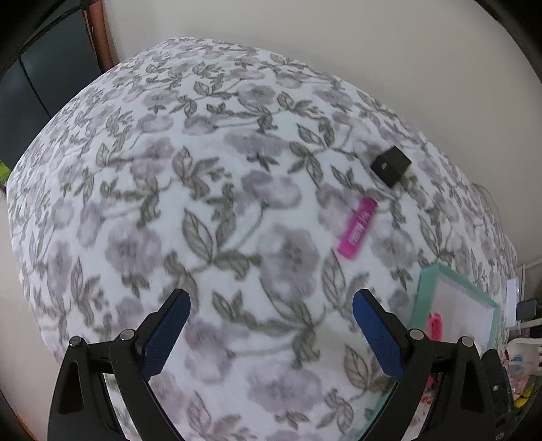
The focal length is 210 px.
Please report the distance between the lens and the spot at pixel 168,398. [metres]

Around 0.142 m

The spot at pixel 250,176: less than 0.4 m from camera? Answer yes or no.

Yes

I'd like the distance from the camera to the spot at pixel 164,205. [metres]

Around 0.210 m

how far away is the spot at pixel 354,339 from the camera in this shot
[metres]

Around 0.184 m

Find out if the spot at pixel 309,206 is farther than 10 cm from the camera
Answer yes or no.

Yes

